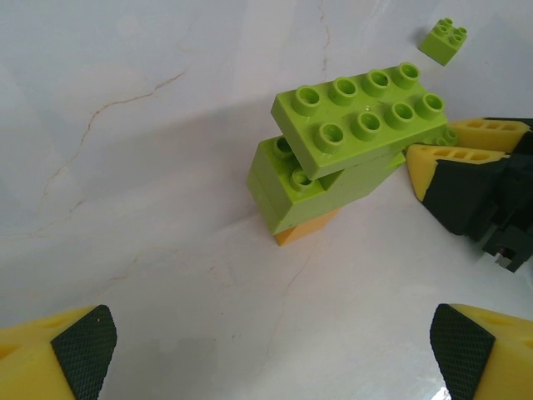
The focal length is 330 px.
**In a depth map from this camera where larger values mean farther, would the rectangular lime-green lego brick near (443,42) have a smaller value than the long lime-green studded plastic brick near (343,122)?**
no

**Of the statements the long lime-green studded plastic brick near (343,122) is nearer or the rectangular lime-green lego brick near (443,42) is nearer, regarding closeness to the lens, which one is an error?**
the rectangular lime-green lego brick is nearer

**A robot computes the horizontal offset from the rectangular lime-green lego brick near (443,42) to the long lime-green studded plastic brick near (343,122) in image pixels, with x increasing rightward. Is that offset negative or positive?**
negative

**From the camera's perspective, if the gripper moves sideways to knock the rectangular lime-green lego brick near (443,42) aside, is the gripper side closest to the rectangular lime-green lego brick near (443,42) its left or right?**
right

